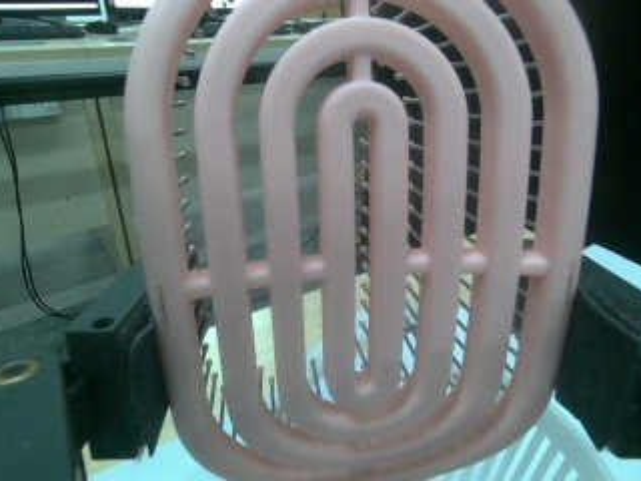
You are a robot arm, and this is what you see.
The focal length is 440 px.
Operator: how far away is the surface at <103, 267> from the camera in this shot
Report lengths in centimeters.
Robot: 148.1 cm
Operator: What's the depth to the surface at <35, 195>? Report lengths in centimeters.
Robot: 112.7 cm
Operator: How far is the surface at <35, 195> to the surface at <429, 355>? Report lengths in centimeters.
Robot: 131.0 cm
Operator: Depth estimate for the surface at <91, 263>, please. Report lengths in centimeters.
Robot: 149.5 cm
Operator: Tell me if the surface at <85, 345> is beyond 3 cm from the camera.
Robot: yes
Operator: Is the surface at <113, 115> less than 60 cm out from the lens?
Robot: no
